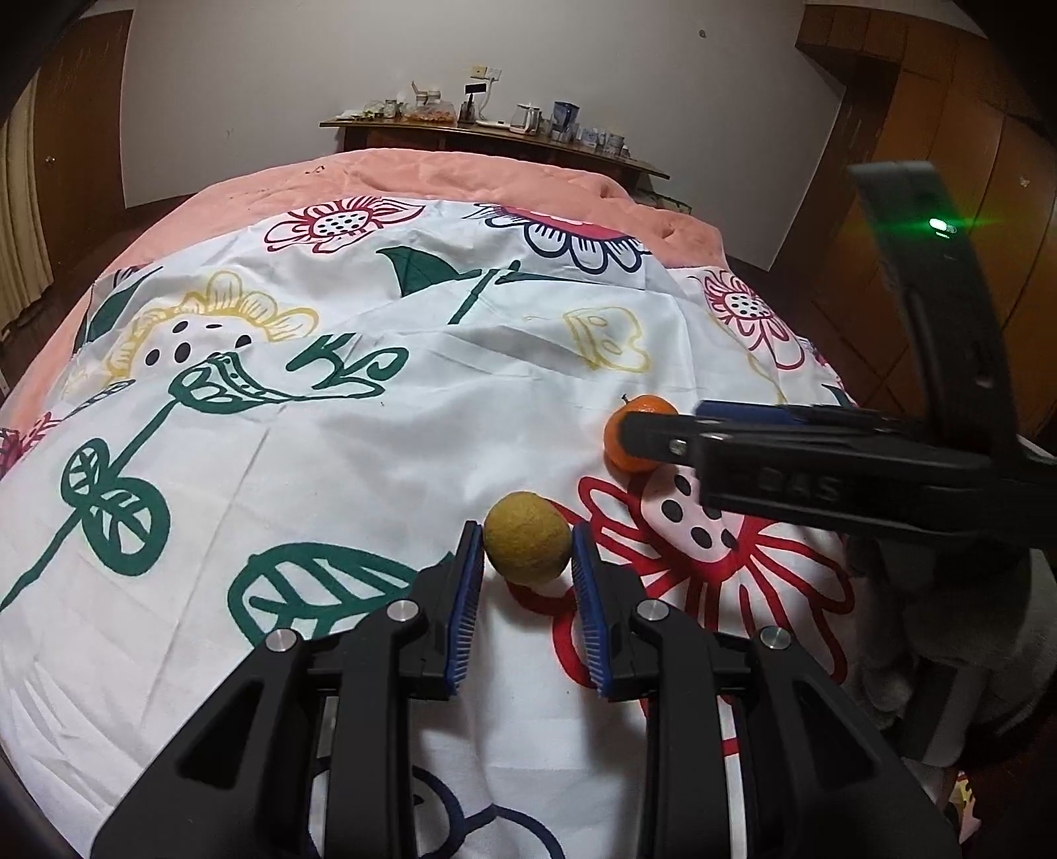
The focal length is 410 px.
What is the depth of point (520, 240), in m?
0.36
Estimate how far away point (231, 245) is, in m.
0.37
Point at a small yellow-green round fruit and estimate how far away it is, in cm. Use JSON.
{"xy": [527, 537], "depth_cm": 11.3}
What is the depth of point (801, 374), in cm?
42.3
